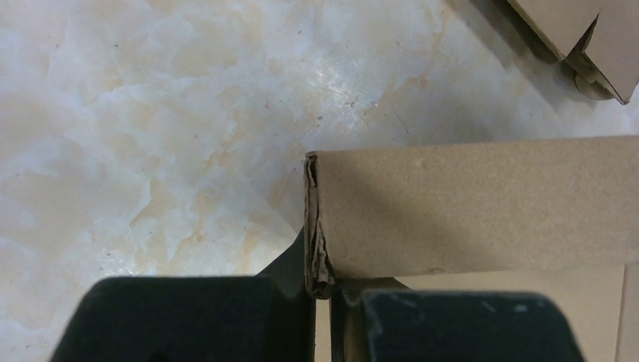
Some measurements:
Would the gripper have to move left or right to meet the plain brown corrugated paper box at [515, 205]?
right
